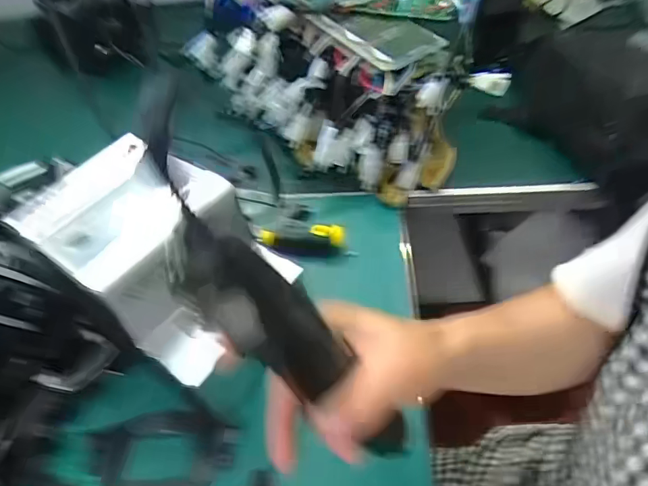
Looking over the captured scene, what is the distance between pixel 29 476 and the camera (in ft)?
1.147

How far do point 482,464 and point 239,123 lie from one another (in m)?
0.519

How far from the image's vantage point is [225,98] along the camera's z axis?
0.639m

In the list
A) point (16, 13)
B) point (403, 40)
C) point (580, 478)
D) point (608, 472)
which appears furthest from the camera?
point (16, 13)

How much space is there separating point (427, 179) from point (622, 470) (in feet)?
1.178

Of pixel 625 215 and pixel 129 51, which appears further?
pixel 129 51

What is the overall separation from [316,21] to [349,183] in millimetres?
189

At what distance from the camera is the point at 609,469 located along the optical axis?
26.3 cm

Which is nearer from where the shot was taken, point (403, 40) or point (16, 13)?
point (403, 40)

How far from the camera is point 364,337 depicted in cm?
24.3

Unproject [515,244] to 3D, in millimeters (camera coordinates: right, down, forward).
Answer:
(459, 1, 1100)

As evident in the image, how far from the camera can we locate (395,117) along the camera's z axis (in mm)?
531

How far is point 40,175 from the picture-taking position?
57.2 centimetres

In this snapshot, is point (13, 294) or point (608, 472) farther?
point (13, 294)

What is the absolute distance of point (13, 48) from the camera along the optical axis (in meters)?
0.934

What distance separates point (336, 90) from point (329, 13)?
92mm

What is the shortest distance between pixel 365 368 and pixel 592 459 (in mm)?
171

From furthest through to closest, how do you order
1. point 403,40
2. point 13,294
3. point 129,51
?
point 129,51, point 403,40, point 13,294

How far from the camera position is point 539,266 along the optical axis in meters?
1.122

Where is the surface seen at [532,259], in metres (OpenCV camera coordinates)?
(0.506, 0.039, 1.117)

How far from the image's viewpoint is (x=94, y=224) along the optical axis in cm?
32.1

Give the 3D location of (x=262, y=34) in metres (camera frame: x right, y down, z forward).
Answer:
(-0.068, -0.230, 0.497)

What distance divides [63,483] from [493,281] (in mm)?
1056
